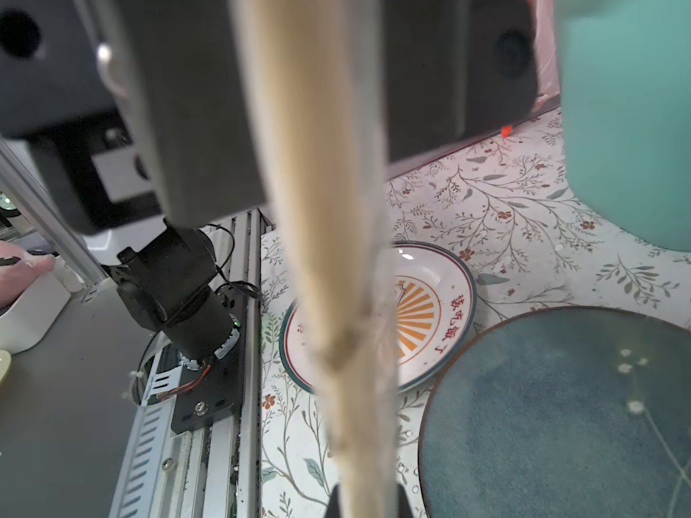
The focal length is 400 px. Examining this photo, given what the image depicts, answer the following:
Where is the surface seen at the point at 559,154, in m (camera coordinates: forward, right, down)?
(0.530, 0.288, -0.130)

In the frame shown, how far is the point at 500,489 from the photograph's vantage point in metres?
0.24

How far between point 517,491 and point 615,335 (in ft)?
0.43

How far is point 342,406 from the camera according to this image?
53 mm

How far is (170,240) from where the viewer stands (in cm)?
38.4

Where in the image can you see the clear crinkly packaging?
(374, 325)

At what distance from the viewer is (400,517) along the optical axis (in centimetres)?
7.7

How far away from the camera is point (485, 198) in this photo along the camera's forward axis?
0.52 m

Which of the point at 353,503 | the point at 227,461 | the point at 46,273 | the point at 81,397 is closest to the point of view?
the point at 353,503

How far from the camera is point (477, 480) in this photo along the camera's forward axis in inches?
9.92

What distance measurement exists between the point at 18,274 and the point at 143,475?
40.9 centimetres

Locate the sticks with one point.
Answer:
(315,188)

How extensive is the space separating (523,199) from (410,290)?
18.9 cm

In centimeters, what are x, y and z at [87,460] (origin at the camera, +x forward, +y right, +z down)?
(41.0, -25.6, 18.9)

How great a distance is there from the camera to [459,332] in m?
0.34

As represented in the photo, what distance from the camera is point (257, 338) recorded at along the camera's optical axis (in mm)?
466

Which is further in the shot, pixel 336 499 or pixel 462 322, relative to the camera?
pixel 462 322

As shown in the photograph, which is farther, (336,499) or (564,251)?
(564,251)

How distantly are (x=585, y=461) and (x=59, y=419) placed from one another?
535 mm
